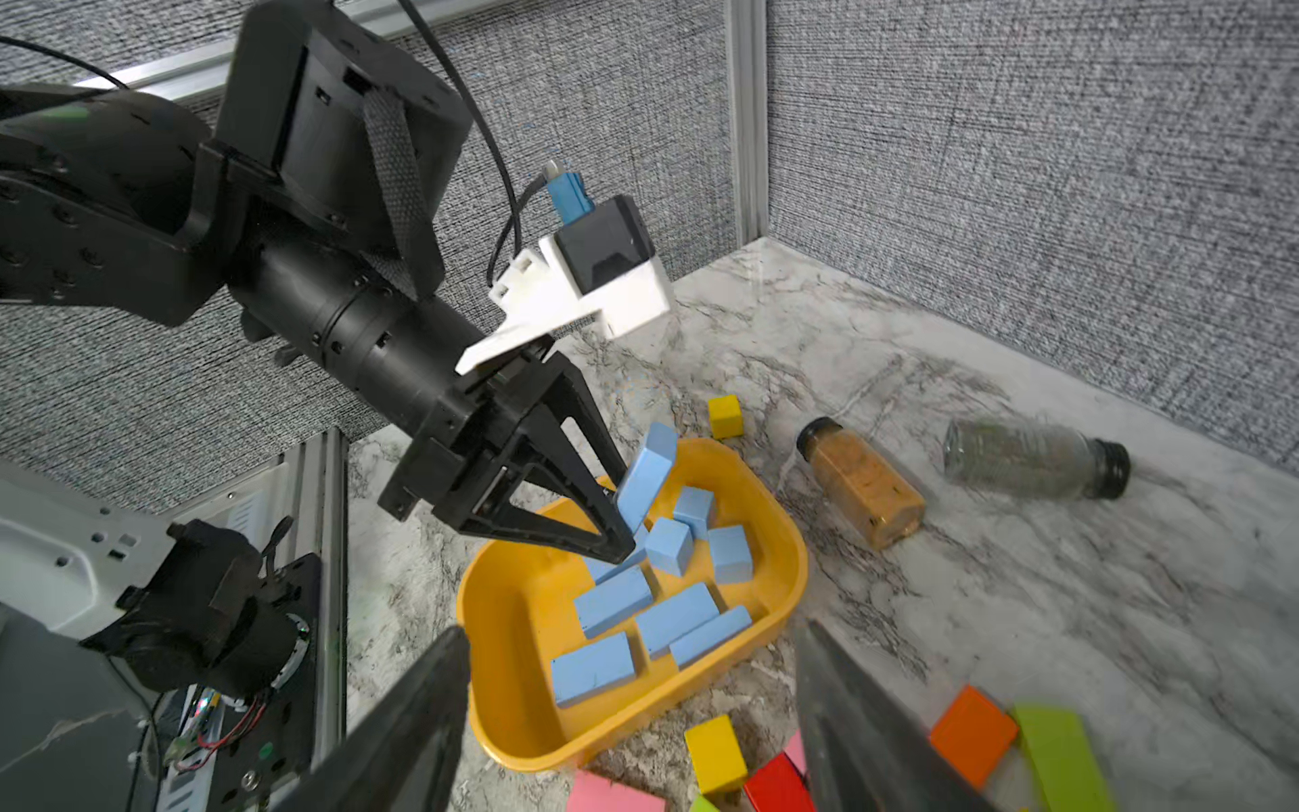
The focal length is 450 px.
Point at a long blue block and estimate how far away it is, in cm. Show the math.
Position in the image: (620, 596)
Endpoints: (579, 621), (646, 581)
Apparent span = sqrt((646 - 579)**2 + (621 - 581)**2) = 78 px
Actual span ~ 6.2 cm
Depth = focal length * actual span / apparent span = 450 * 6.2 / 78 = 35.8 cm
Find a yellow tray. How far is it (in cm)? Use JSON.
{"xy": [521, 584], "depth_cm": 40.5}
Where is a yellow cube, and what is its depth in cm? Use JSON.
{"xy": [710, 739], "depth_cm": 28.2}
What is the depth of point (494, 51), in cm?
56.4
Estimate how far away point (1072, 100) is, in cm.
39.7
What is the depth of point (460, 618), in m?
0.337
